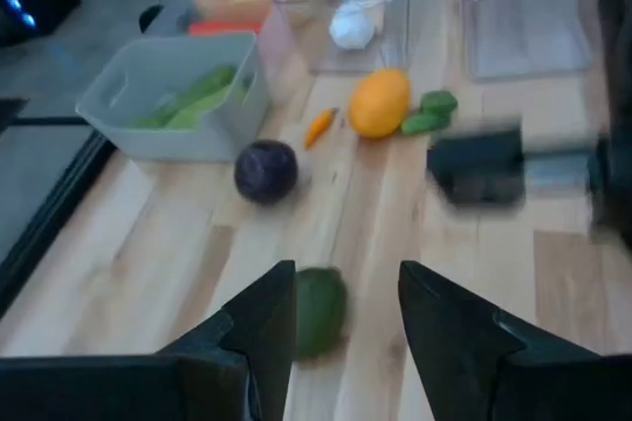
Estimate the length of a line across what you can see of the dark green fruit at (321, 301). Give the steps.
True span ≈ 6.1 cm
Endpoints: (320, 352), (322, 268)
Span in the image = √((322 − 320)² + (352 − 268)²) = 84 px
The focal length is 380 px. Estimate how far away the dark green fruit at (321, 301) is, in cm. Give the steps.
Distance = focal length × true span / span in the image = 380 × 6.1 / 84 = 27.6 cm
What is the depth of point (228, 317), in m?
0.072
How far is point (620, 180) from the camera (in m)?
0.121
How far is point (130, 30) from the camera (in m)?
2.622
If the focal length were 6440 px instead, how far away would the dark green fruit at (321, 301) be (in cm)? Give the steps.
Distance = focal length × true span / span in the image = 6440 × 6.1 / 84 = 467.7 cm
